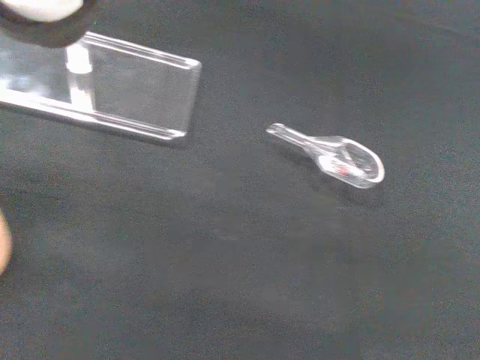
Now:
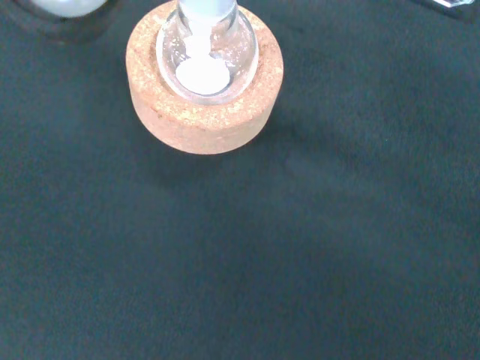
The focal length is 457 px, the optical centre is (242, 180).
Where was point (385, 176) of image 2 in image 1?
[110, 292]
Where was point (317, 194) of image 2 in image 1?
[47, 322]
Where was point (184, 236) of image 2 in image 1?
out of view
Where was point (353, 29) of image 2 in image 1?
[85, 172]
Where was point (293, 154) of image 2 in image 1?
[26, 291]
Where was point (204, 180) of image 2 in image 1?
out of view
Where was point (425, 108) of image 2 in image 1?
[147, 226]
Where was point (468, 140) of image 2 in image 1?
[183, 245]
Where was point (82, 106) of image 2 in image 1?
out of view
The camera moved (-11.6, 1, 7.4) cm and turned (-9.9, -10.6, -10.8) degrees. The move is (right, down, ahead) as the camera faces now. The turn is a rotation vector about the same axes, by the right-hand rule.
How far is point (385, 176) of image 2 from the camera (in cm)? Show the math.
Match in image 1: (110, 292)
Lens distortion: small
Corrected for the turn = (110, 292) rotated by (9.9, 10.6, 10.8) degrees = (189, 191)
Shift in x = 189 - 385 = -196 px
Pixels from centre = 189 - 242 = -53 px
Depth = (focal length * move right - pixels from centre * move ahead) / shift = (457 * (-11.6) - (-53) * 7.4) / (-196) = (-5301.2 - (-392.2)) / (-196) = -4909 / (-196) = 25.0 cm
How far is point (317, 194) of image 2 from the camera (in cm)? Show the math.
Match in image 1: (47, 322)
Lens distortion: small
Corrected for the turn = (47, 322) rotated by (9.9, 10.6, 10.8) degrees = (131, 206)
Shift in x = 131 - 317 = -186 px
Pixels from centre = 131 - 242 = -111 px
Depth = (focal length * move right - pixels from centre * move ahead) / shift = (457 * (-11.6) - (-111) * 7.4) / (-186) = (-5301.2 - (-821.4)) / (-186) = -4479.8 / (-186) = 24.1 cm
